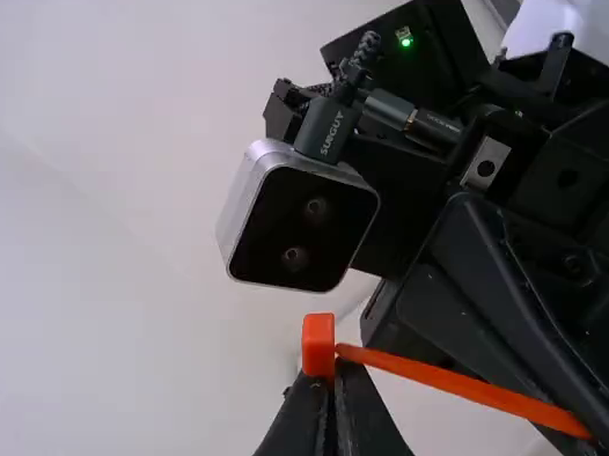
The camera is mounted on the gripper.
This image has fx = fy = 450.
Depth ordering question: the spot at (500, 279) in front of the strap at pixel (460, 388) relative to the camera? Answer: No
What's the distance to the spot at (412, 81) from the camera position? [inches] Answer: Around 8.2 in
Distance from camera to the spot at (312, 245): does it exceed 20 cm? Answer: No
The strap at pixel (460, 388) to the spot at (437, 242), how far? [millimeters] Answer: Around 58 mm
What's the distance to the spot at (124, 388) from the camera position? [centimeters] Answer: Around 59.4 cm
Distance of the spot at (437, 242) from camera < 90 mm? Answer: No
